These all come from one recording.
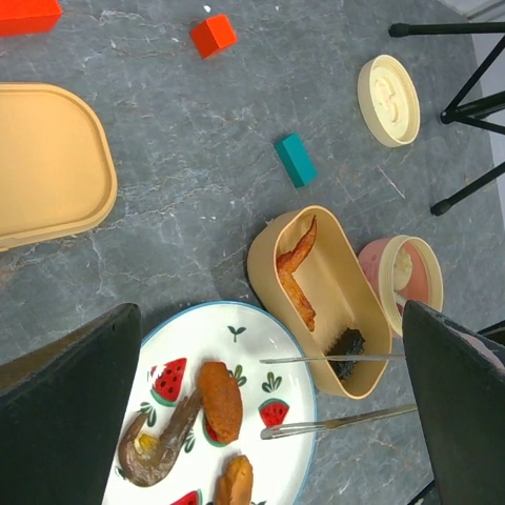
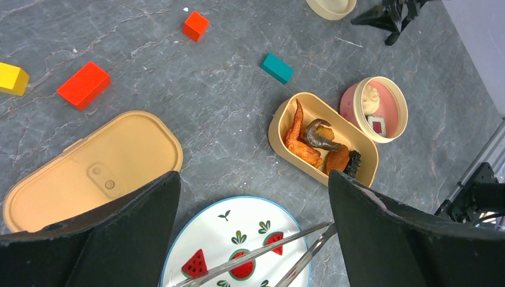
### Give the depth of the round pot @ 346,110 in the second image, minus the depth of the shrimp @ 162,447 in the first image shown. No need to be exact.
0.11 meters

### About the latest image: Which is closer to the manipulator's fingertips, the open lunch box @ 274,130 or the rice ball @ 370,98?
the open lunch box

